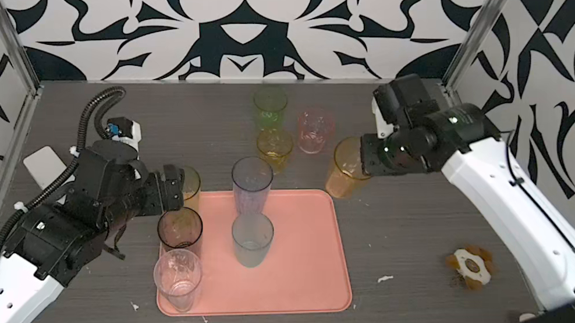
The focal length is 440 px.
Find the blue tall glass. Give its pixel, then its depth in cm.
(252, 182), 86.9 cm
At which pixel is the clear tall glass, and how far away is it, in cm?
(178, 272), 82.8 cm
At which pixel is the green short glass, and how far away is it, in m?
(270, 102), 1.077 m
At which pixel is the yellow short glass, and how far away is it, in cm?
(268, 145), 102.0 cm
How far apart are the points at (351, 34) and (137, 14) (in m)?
0.569
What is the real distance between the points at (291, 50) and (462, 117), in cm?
71.0
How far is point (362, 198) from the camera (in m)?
1.004
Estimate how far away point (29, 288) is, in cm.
44.4
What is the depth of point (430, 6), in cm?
110.8
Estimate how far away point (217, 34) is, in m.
1.168
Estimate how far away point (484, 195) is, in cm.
49.7
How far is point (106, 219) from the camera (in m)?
0.538
